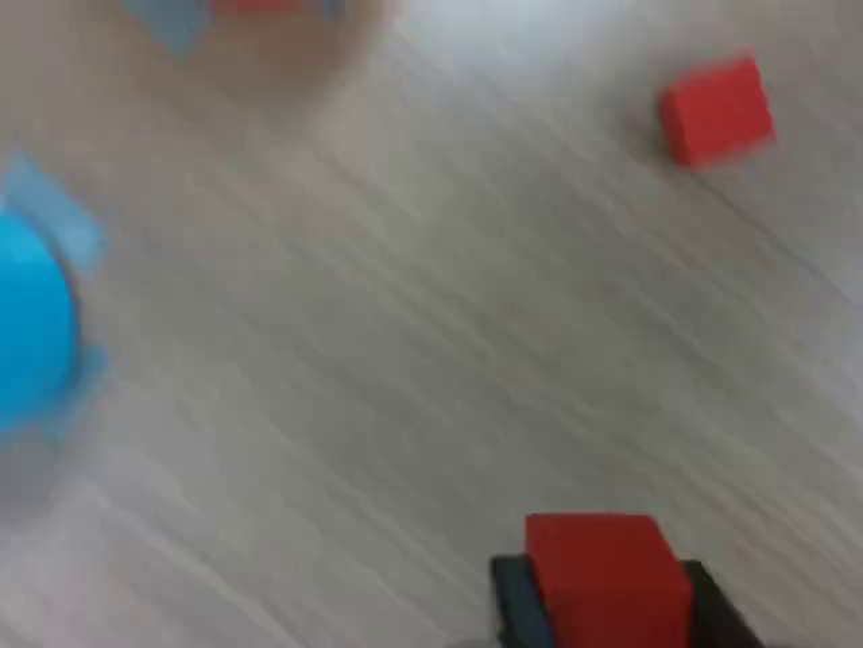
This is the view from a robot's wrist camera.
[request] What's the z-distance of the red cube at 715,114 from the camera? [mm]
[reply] 248 millimeters
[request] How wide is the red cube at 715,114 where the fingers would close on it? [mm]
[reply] 31 millimeters
